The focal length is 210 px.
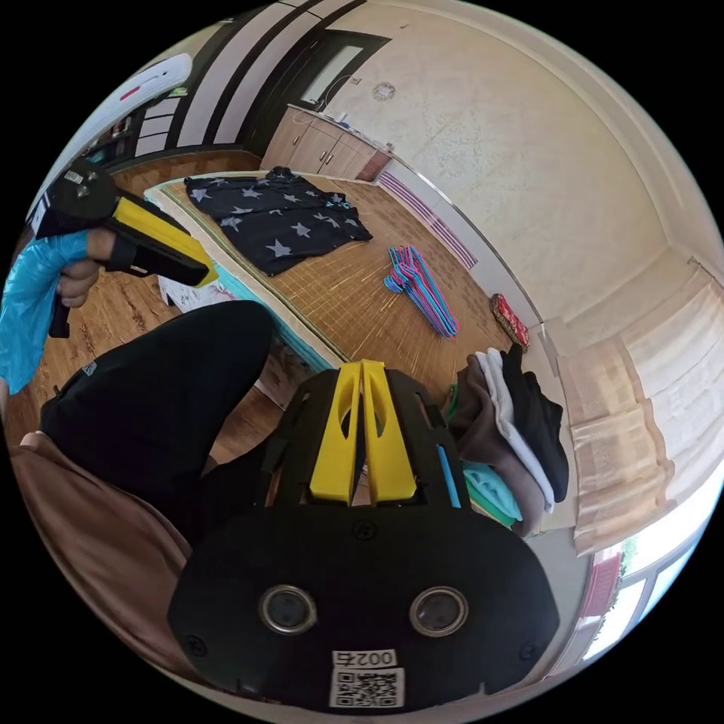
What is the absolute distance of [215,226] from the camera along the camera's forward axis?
0.612 m

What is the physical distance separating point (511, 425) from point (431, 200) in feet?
11.329

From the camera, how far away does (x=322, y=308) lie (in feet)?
2.501

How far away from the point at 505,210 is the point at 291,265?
331.8cm

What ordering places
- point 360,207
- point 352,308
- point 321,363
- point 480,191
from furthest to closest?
point 480,191
point 360,207
point 352,308
point 321,363

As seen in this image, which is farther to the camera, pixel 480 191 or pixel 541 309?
pixel 541 309

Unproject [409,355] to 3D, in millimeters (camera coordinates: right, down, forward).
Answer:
(205, -56, 970)

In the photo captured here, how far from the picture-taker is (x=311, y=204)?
108.0 centimetres

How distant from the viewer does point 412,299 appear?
125.4 centimetres

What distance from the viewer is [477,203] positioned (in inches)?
90.38

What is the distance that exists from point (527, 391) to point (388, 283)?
88.7cm

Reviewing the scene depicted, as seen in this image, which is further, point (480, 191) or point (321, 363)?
point (480, 191)

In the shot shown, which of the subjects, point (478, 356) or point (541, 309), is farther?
point (541, 309)

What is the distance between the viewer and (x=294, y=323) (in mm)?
645

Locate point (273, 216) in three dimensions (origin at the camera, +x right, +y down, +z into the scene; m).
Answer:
(-0.455, -0.741, 0.836)

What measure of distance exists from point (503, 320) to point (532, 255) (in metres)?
1.229

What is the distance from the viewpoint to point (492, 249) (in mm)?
2621

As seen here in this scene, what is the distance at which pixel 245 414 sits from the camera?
114.8cm

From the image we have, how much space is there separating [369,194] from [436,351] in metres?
2.189

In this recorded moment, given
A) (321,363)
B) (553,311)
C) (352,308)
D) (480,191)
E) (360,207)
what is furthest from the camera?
(553,311)

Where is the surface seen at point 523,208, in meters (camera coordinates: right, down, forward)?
(2.277, -2.291, 2.028)

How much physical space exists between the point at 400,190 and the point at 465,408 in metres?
3.478

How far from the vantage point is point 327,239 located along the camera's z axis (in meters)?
1.000
